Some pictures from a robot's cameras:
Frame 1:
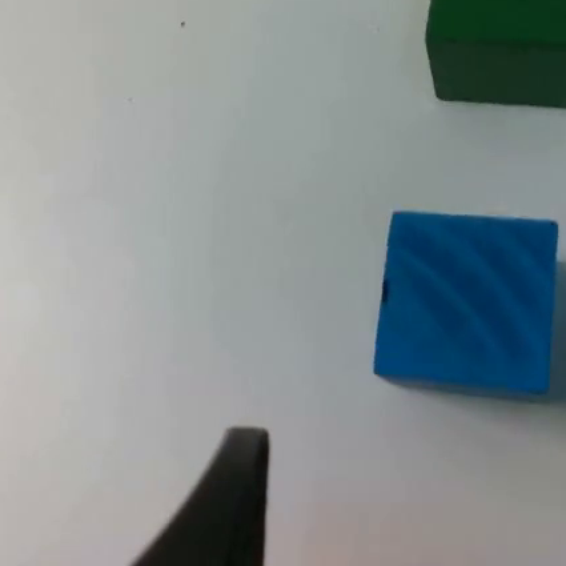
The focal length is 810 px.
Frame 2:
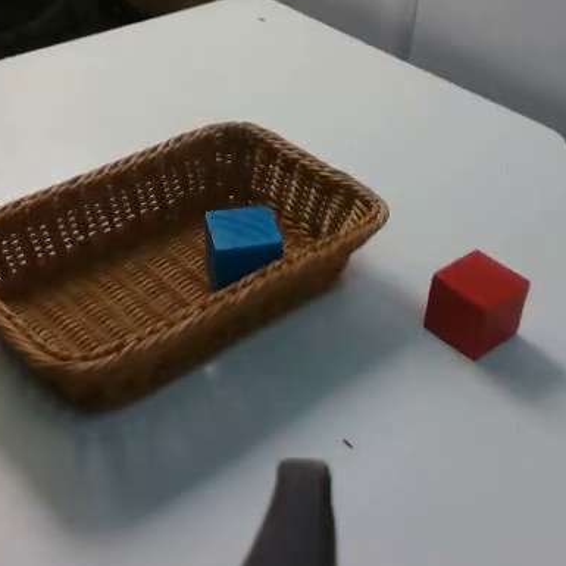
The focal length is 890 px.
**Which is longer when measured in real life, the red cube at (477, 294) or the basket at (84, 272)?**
basket

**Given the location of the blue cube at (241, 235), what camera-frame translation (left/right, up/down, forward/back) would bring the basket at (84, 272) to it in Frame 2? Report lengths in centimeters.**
12.2 right / 2.6 up / 5.1 back

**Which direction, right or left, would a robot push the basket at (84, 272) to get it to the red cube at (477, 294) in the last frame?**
right

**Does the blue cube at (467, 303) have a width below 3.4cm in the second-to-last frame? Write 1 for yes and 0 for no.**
0

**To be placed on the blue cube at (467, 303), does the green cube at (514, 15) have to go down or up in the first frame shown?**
down

